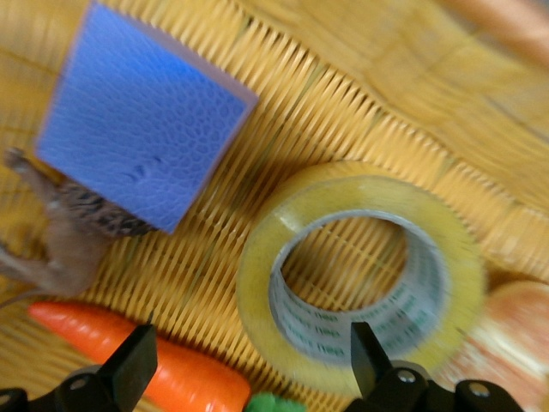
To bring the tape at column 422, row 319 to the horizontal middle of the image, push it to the left.
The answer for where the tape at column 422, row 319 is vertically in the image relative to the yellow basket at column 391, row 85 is down.
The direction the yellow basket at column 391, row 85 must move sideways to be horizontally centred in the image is left.
